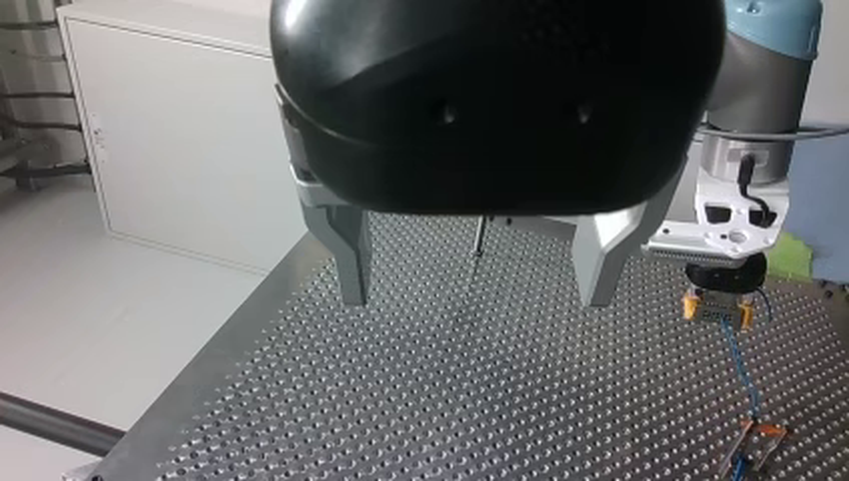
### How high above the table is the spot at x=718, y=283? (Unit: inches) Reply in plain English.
Relative to the table, the height of the spot at x=718, y=283 is 6.2 inches.

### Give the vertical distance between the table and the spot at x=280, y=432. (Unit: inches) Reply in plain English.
The spot at x=280, y=432 is 0.0 inches above the table.

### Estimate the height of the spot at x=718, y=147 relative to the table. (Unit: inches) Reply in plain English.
The spot at x=718, y=147 is 11.7 inches above the table.

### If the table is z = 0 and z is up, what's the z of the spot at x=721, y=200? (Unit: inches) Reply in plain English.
Relative to the table, the height of the spot at x=721, y=200 is 10.1 inches.

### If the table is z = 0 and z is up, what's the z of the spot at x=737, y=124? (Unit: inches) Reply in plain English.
Measured up from the table, the spot at x=737, y=124 is at 12.7 inches.

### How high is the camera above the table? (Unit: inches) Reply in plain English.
The camera is 19.4 inches above the table.

